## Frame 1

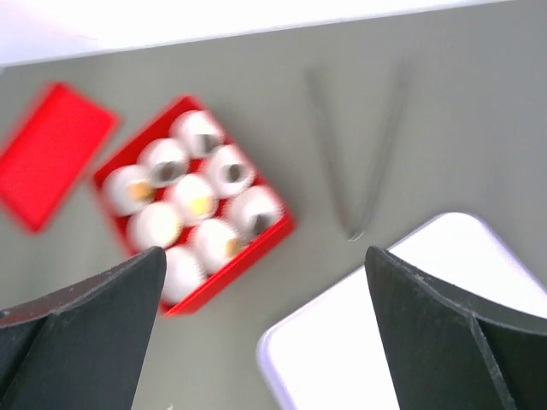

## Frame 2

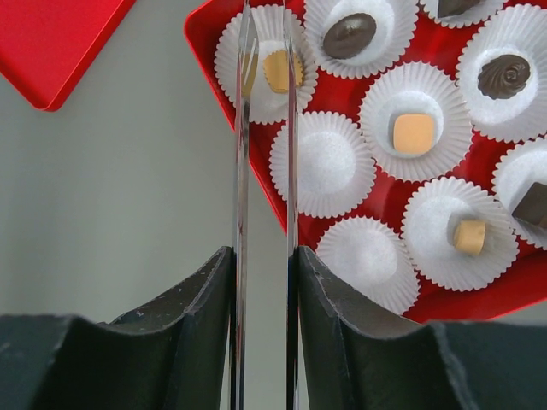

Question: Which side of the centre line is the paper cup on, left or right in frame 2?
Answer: Right.

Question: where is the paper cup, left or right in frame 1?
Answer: Left.

